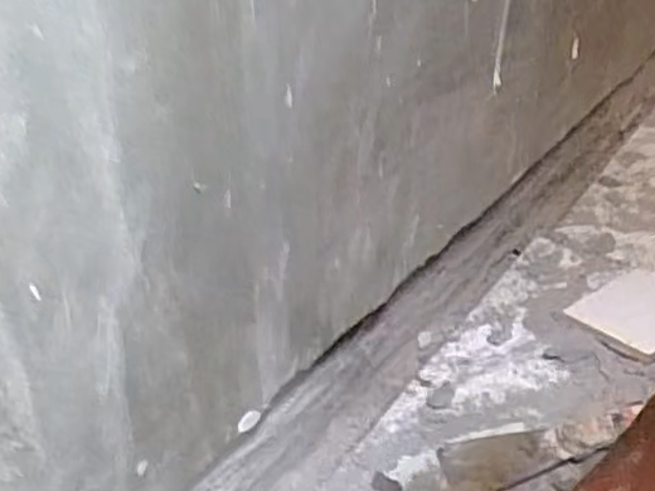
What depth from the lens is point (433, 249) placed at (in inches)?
22.12

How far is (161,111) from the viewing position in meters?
0.299

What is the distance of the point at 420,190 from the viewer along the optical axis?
522mm

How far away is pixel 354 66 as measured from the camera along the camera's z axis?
393 mm

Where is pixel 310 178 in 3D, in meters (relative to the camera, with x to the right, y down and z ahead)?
(-0.007, -0.032, 0.395)

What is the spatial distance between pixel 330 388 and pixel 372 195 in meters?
0.135

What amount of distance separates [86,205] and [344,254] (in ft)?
0.631

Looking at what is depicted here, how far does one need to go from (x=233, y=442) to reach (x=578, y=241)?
473 millimetres

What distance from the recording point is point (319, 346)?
465 millimetres

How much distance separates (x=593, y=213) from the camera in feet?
2.702

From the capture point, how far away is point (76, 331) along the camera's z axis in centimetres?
30.0

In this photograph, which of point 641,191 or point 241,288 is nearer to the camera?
point 241,288

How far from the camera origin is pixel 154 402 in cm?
35.2

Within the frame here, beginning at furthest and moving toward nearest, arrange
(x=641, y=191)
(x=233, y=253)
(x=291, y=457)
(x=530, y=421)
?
(x=641, y=191)
(x=530, y=421)
(x=291, y=457)
(x=233, y=253)

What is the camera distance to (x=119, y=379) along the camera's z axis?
327 millimetres

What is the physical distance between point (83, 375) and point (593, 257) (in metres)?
0.562

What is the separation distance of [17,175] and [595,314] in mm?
517

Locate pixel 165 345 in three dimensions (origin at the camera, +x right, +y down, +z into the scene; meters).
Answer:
(-0.066, 0.042, 0.346)

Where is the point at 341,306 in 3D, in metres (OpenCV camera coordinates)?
(0.009, 0.036, 0.469)

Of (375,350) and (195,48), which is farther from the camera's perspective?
(375,350)

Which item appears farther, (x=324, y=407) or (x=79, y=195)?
(x=324, y=407)

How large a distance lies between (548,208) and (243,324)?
509mm

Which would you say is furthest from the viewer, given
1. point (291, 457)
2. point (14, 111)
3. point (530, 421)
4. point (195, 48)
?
point (530, 421)
